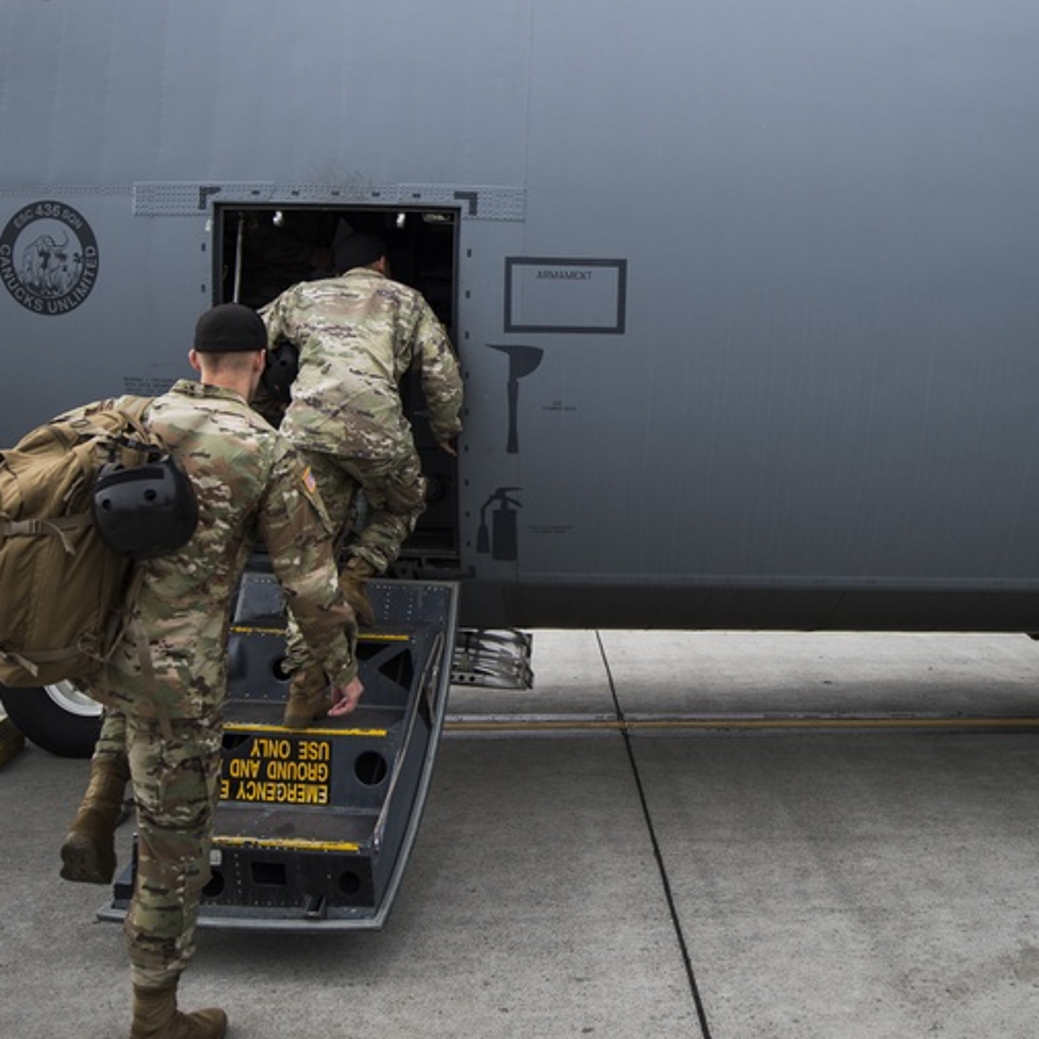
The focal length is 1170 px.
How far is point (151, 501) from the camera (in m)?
2.904
